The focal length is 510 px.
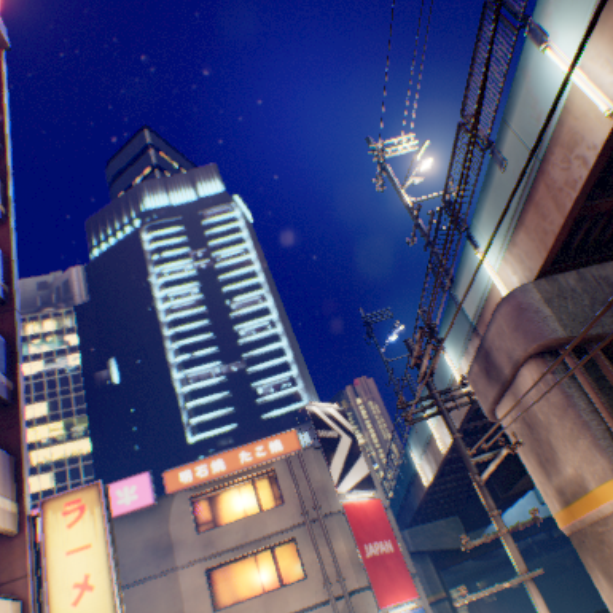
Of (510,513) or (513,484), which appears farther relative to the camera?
(510,513)

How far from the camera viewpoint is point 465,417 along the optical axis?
17.3m

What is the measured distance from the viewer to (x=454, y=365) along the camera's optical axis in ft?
54.5

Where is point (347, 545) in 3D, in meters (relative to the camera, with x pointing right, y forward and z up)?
(1.63, 19.12, -9.49)

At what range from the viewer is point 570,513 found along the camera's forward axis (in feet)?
34.3

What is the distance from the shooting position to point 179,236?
68.1 meters

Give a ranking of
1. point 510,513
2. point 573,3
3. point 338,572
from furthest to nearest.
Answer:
point 510,513
point 338,572
point 573,3

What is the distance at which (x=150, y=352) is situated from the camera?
57940mm

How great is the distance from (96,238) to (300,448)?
56.7 meters

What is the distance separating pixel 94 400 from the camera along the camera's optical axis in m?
54.9

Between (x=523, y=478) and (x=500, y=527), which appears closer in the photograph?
(x=500, y=527)

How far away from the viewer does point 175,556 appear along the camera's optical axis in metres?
19.2

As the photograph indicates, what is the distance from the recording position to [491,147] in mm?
11283

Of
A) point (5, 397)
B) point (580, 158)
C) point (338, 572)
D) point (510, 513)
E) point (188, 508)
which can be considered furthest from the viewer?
point (510, 513)

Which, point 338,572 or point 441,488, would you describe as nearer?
point 338,572

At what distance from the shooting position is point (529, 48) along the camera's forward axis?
9.42 m

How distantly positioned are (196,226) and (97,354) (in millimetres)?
21138

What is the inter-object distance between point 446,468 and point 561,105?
17.3m

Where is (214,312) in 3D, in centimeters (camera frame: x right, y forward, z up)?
(-1087, 6059, -111)

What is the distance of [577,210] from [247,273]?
5563cm

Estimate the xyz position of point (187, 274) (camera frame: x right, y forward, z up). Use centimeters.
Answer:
(-1476, 6424, 353)

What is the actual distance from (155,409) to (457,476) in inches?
1463

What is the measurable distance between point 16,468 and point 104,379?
48.0m
